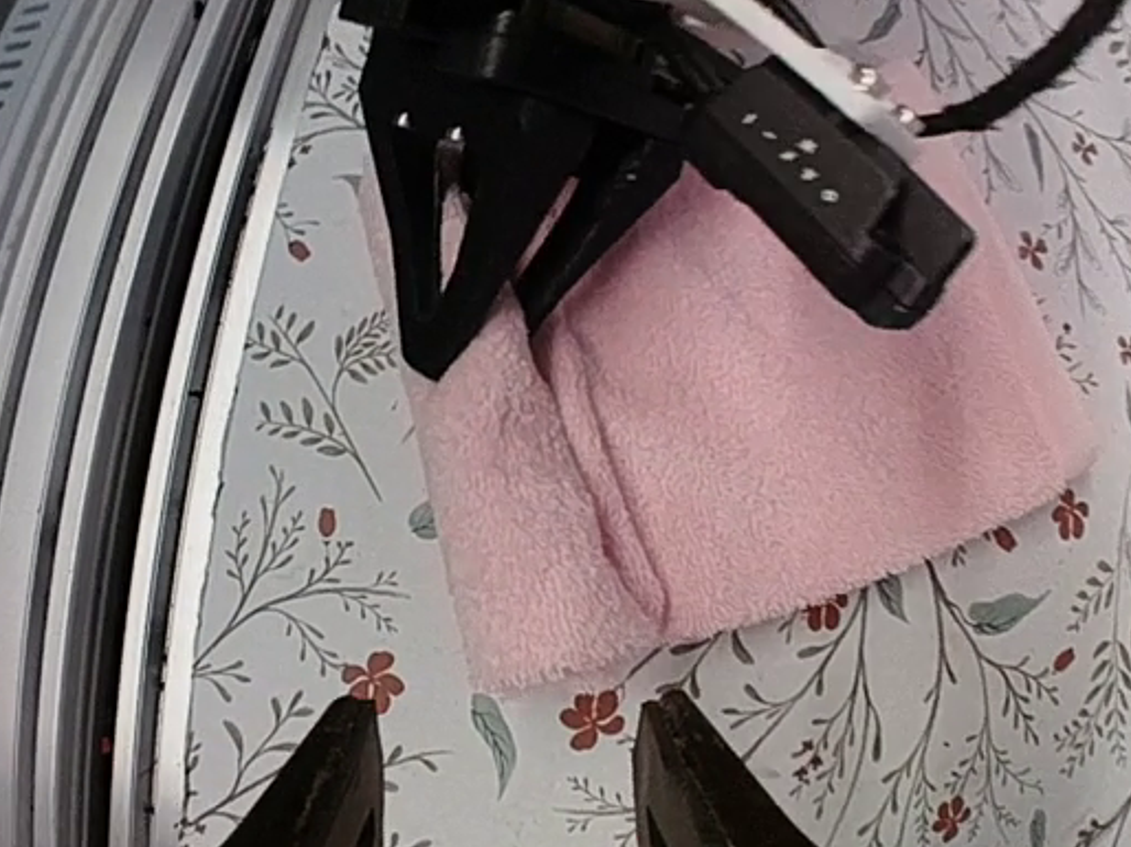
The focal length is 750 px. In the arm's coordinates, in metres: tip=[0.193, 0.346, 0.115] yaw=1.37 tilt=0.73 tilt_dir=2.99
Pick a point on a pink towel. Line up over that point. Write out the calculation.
Pink towel: at (707, 456)
Where the gripper would land: (522, 663)
Offset right in the picture ≈ 0.050 m
Offset up in the picture ≈ 0.048 m
Picture right, in the arm's axes = (cos(yaw), sin(yaw)) = (cos(1.37), sin(1.37)) = (0.199, 0.980)
Picture up, in the arm's axes = (-sin(yaw), cos(yaw)) = (-0.980, 0.199)
Move = offset right · picture right + offset up · picture up = 0.050 · (0.199, 0.980) + 0.048 · (-0.980, 0.199) = (-0.037, 0.059) m
Goal = tip + move = (0.193, 0.346) + (-0.037, 0.059) = (0.156, 0.405) m
Distance to move = √((-0.037)² + 0.059²) = 0.070 m
Lined up before the move (within 0.02 m)? 0.070 ≥ 0.02, so no
